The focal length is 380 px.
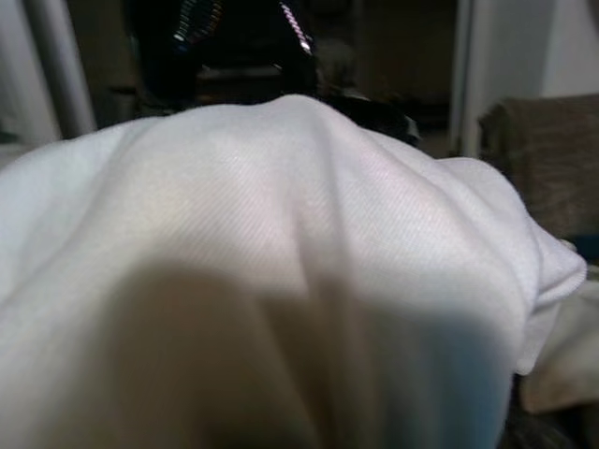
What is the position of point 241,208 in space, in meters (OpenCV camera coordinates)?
(-0.010, -0.002, 0.062)

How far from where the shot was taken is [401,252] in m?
0.068

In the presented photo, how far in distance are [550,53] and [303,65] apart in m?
0.569

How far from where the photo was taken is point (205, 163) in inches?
2.50

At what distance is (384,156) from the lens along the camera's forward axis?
76 millimetres

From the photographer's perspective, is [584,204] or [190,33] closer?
[584,204]

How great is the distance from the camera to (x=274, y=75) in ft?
3.225

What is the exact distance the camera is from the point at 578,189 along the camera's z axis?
0.590 meters

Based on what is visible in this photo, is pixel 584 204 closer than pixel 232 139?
No

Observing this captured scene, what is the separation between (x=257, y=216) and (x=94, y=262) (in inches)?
1.07

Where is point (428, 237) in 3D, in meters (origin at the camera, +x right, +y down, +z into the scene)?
(0.023, 0.003, 0.070)

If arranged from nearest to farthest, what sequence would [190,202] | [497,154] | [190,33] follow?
[190,202]
[497,154]
[190,33]

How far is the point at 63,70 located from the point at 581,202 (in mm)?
789

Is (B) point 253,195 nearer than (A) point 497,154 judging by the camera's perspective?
Yes

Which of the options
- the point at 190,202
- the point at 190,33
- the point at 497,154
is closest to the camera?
the point at 190,202

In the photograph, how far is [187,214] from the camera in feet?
0.198

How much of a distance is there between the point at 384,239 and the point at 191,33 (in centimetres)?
97.5

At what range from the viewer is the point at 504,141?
0.538 m

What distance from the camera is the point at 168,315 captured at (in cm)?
6.1

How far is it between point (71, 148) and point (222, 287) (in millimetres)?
52

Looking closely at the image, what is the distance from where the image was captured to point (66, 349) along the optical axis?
5.5 cm

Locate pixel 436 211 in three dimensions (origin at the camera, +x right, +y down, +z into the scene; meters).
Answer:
(0.026, -0.002, 0.073)

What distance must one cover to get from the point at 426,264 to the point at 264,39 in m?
1.001
